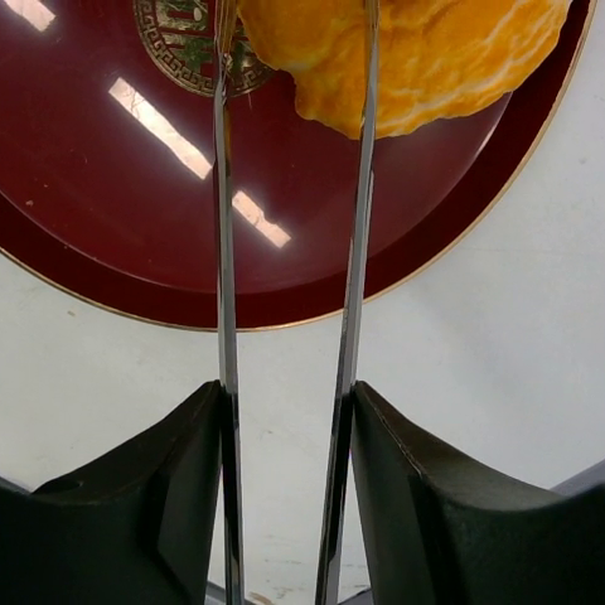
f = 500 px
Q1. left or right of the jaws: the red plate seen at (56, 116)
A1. Left!

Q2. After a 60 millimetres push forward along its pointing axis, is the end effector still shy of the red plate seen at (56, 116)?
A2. yep

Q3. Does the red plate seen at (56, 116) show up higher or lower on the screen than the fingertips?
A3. Higher

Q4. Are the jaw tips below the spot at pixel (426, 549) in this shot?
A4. Nope

